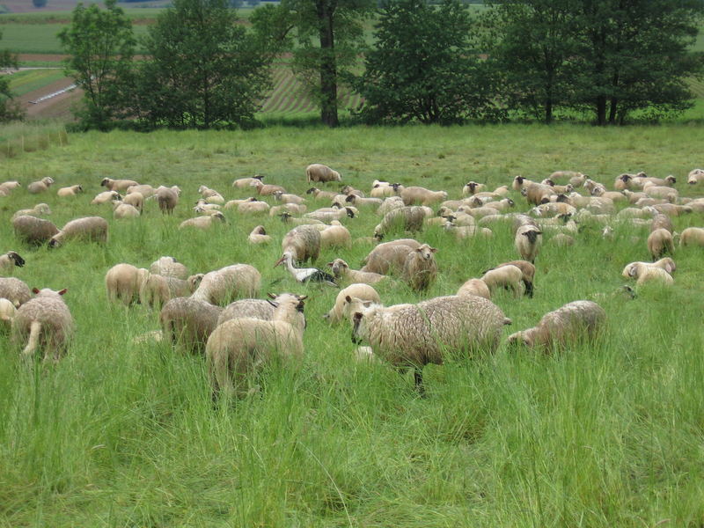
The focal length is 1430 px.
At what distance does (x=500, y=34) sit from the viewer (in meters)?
74.7

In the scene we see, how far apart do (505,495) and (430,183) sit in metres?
28.1

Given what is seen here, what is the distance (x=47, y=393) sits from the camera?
8.09 meters

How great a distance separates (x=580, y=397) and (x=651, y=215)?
16.4 metres

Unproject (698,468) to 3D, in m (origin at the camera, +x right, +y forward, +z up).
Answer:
(1.62, 6.69, -0.95)

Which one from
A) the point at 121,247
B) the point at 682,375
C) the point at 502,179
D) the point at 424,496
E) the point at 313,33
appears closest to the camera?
the point at 424,496

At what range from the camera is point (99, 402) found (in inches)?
328

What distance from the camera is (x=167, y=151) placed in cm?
4612

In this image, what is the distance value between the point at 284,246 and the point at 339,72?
50059 mm

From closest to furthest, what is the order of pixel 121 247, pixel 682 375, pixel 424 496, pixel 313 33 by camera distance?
1. pixel 424 496
2. pixel 682 375
3. pixel 121 247
4. pixel 313 33

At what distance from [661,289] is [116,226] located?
34.4 ft

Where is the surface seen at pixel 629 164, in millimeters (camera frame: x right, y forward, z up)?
(7460, 38531, 2684)

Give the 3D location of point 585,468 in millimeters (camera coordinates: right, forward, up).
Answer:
(1062, 6520, -930)

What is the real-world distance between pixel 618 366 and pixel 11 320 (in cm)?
521

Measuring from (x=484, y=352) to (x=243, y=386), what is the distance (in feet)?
5.62

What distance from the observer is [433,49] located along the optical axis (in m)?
67.4

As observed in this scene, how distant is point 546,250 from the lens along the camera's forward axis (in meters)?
19.4

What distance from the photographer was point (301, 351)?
978 cm

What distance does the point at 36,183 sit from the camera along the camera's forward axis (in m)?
32.2

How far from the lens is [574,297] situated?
14.2 meters

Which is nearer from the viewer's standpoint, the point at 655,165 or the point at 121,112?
the point at 655,165

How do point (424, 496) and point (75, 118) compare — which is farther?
point (75, 118)

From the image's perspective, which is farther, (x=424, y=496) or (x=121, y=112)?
(x=121, y=112)
